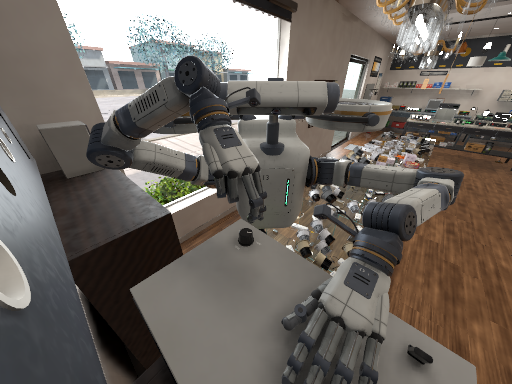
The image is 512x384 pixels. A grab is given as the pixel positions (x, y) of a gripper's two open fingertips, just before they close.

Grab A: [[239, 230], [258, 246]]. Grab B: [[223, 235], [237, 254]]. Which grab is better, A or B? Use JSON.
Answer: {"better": "A", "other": "misses"}

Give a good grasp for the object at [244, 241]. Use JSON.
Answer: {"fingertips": [[228, 241], [263, 239]]}

